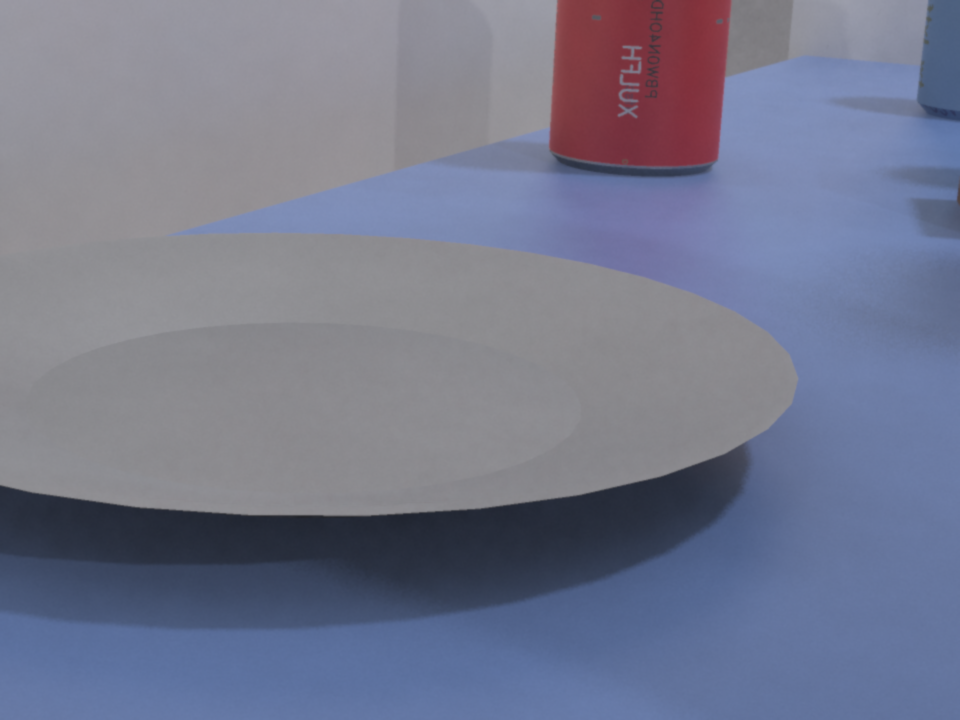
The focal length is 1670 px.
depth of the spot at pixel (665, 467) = 304 mm.
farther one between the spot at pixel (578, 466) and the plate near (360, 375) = The plate near (360, 375).
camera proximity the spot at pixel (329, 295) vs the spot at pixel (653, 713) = The spot at pixel (653, 713).
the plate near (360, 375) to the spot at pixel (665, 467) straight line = 114 mm.
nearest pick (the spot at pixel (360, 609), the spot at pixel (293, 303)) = The spot at pixel (360, 609).
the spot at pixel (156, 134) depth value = 677 mm.
